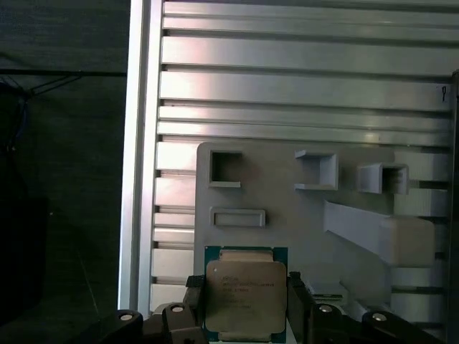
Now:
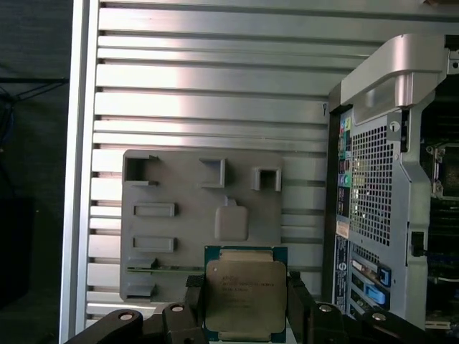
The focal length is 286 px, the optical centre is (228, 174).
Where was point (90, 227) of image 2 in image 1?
[153, 239]
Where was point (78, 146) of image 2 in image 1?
[139, 138]
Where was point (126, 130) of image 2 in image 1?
[199, 118]
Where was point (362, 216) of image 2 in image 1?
out of view
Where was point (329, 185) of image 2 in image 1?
[457, 188]
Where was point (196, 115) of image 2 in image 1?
[288, 100]
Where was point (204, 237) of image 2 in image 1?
[299, 252]
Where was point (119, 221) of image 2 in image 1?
[191, 231]
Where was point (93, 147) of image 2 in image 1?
[157, 140]
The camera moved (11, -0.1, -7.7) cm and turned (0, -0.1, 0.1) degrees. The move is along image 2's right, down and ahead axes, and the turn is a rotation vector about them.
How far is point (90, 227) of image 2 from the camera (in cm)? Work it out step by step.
Match in image 1: (153, 239)
Lens distortion: small
Corrected for the turn = (153, 239) rotated by (0, 0.1, -0.1) degrees = (154, 239)
Disparity in x = 154 − 90 = 64 px
Pixels from centre = 154 − 228 = -74 px
Depth = (focal length × move right − pixels from centre × move ahead) / disparity = (286 × 11 − (-74) × (-7.7)) / 64 = (3146 − 569.8) / 64 = 2576.2 / 64 = 40.3 cm
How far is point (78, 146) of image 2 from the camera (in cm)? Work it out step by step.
Match in image 1: (139, 138)
Lens distortion: small
Corrected for the turn = (139, 138) rotated by (0, 0.1, -0.1) degrees = (139, 138)
Disparity in x = 139 − 78 = 61 px
Pixels from centre = 139 − 228 = -89 px
Depth = (focal length × move right − pixels from centre × move ahead) / disparity = (286 × 11 − (-89) × (-7.7)) / 61 = (3146 − 685.3) / 61 = 2460.7 / 61 = 40.3 cm
